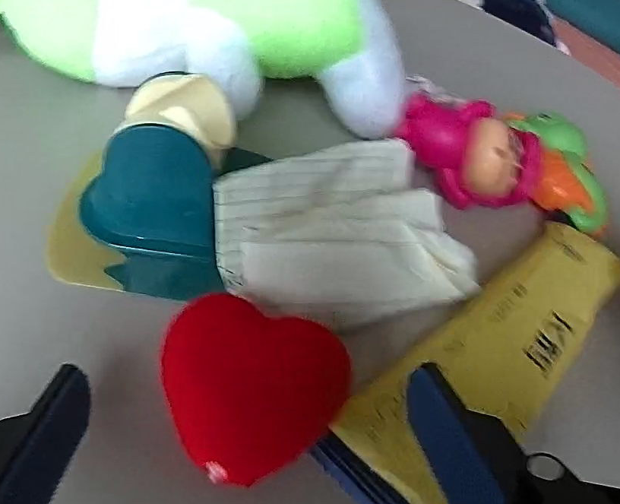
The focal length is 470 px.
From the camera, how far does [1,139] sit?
0.172 meters

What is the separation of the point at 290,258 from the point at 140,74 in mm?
117

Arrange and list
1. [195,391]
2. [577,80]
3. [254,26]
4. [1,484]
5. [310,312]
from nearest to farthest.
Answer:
[1,484] < [195,391] < [310,312] < [254,26] < [577,80]

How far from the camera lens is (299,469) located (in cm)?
11.4

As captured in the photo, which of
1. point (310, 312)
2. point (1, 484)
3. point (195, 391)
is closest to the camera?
point (1, 484)

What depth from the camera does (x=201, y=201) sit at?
0.439 ft

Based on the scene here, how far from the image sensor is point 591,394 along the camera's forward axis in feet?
0.478

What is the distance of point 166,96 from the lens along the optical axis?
0.130 metres

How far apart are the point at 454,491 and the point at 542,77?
13.33 inches

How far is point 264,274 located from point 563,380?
11.4cm

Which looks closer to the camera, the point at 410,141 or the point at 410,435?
the point at 410,435

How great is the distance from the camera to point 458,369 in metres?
0.129

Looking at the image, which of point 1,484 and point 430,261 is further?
point 430,261

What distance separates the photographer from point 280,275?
0.132 metres

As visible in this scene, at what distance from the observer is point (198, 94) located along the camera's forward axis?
134 mm

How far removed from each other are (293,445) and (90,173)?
12.9cm

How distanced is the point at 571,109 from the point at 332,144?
0.214m

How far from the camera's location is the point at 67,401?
0.289 feet

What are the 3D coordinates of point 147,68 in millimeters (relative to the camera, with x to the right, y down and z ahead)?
(-68, -80, 182)

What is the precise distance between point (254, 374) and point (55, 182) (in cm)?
11.7

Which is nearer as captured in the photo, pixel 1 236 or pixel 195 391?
pixel 195 391

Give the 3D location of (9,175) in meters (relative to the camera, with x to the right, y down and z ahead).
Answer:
(-0.120, -0.032, 0.159)

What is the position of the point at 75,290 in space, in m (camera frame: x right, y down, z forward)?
(-0.073, 0.012, 0.134)
